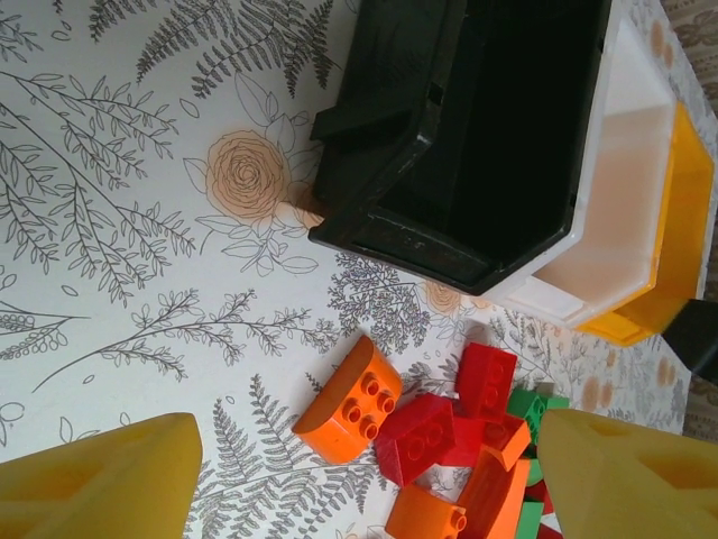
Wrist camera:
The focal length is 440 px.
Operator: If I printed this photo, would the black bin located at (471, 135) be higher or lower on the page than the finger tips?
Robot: Higher
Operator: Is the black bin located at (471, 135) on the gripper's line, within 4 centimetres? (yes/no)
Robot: No
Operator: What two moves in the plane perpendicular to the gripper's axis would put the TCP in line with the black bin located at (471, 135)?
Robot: Right: 6.7 centimetres; up: 2.8 centimetres
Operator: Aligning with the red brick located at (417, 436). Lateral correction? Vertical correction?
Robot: Right: 2.9 centimetres; down: 12.0 centimetres
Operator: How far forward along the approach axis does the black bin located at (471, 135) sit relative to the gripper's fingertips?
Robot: About 22.0 centimetres
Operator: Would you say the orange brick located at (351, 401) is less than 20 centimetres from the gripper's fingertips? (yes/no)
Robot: Yes
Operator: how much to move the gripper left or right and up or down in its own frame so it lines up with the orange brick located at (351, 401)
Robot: Left: 0.8 centimetres; down: 8.2 centimetres
